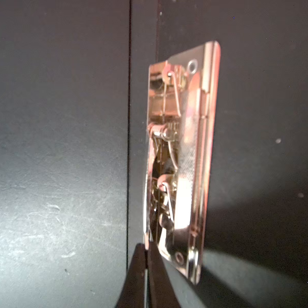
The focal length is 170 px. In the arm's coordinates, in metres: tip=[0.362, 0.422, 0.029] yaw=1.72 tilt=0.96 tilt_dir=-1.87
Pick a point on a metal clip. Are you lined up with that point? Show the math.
Metal clip: at (187, 159)
Where the gripper would land if it went straight down: (170, 238)
Error right in the picture ≈ 0.012 m
Error up in the picture ≈ 0.047 m
Picture right, in the arm's axes = (cos(yaw), sin(yaw)) = (cos(1.72), sin(1.72)) = (-0.149, 0.989)
Picture up, in the arm's axes = (-sin(yaw), cos(yaw)) = (-0.989, -0.149)
Move = error right × picture right + error up × picture up = 0.012 × (-0.149, 0.989) + 0.047 × (-0.989, -0.149) = (-0.048, 0.005) m
New position = tip + move = (0.362, 0.422) + (-0.048, 0.005) = (0.314, 0.427) m
Distance to move = √((-0.048)² + 0.005²) = 0.048 m
Lined up (within 0.02 m)? 0.048 ≥ 0.02, so no
